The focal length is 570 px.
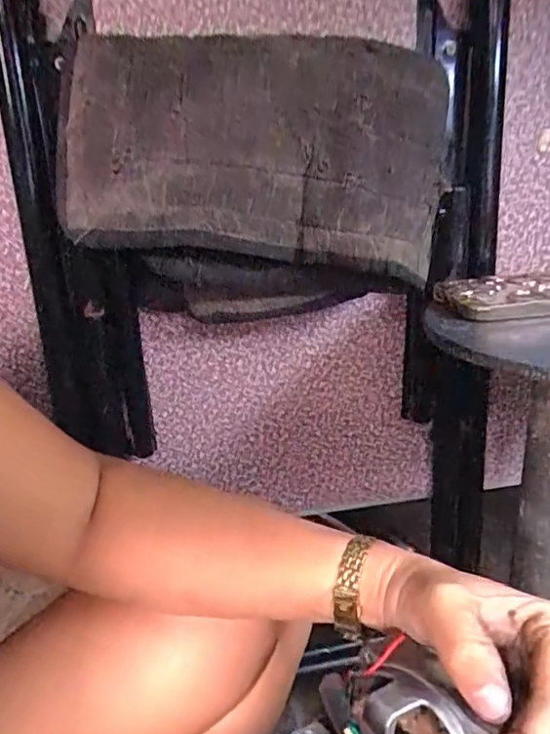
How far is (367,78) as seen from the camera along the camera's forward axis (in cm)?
39.6

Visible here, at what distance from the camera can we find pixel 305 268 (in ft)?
1.329

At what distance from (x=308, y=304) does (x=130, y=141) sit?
16.9 centimetres

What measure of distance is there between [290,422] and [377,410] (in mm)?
86

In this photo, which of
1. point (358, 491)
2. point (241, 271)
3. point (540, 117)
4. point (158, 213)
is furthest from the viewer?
point (358, 491)

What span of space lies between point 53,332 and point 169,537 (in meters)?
0.213

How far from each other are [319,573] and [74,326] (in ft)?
0.902

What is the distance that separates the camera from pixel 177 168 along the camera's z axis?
14.17 inches

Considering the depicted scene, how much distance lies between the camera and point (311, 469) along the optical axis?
1.822 feet

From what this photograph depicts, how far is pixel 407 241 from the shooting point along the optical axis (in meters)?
0.385

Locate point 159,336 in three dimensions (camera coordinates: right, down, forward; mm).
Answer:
(-101, -27, 494)

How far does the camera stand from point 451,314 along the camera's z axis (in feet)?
1.284

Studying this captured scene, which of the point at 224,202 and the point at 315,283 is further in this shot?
the point at 315,283

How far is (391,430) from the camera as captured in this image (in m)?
0.558

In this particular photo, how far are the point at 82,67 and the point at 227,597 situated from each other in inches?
13.89

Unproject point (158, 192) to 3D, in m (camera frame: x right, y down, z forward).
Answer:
(-0.074, -0.110, 0.359)

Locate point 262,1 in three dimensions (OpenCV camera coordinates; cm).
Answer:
(-0.9, -28.0, 43.4)

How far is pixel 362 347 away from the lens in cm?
52.9

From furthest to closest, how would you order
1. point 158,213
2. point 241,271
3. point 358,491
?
point 358,491 → point 241,271 → point 158,213

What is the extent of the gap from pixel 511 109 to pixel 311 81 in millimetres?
200

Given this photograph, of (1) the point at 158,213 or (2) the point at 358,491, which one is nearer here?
(1) the point at 158,213

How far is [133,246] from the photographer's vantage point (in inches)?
14.90

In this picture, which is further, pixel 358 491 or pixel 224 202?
pixel 358 491
